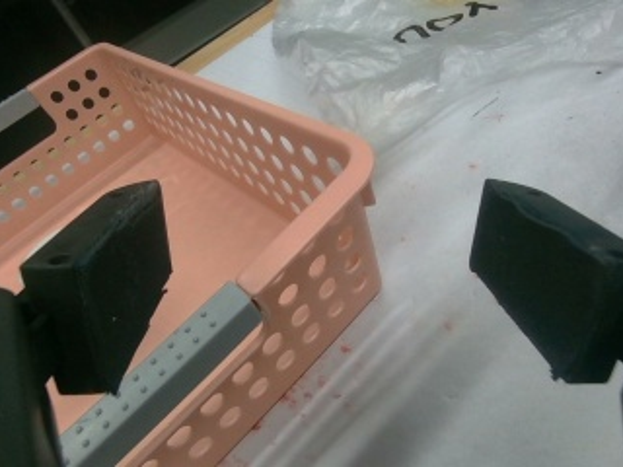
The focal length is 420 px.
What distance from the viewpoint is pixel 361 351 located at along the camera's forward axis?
186 mm

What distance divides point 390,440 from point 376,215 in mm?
116

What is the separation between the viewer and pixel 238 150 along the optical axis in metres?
0.235

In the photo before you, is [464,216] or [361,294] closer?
[361,294]

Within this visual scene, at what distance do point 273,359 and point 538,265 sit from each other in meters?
0.106

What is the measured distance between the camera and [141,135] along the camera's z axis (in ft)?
1.174

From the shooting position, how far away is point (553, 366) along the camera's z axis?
0.269ft

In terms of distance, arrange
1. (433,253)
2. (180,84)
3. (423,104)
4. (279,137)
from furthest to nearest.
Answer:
(423,104) → (180,84) → (433,253) → (279,137)

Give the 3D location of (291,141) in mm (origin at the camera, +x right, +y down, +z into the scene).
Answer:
(-9, -39, 177)

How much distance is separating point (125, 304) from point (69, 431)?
4.9cm

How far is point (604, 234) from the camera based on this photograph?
0.253 ft

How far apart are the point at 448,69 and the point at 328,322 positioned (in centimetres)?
21.6

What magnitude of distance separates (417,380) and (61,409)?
176mm

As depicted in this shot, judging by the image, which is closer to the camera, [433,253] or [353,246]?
[353,246]

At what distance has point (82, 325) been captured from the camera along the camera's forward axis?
72mm

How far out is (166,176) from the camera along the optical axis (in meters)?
0.320

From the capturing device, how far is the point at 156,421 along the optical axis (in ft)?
0.373

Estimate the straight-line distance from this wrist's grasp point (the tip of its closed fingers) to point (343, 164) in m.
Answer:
0.052

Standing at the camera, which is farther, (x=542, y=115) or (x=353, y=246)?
(x=542, y=115)

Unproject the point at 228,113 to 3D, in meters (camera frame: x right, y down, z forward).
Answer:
(-0.042, -0.060, 0.211)

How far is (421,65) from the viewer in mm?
312

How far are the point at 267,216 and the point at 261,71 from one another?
0.196 metres

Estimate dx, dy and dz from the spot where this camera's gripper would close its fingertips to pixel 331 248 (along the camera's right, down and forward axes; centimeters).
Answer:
(0.5, 1.0, 4.6)

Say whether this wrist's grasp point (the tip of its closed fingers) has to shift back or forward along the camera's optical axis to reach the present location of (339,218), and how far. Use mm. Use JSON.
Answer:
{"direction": "forward", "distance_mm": 41}

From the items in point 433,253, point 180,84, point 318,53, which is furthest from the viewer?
point 318,53

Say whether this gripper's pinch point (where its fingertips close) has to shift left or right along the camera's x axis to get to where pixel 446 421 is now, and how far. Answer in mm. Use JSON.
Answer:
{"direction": "right", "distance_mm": 49}

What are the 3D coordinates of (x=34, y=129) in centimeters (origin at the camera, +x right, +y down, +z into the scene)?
(-109.3, -41.1, 162.6)
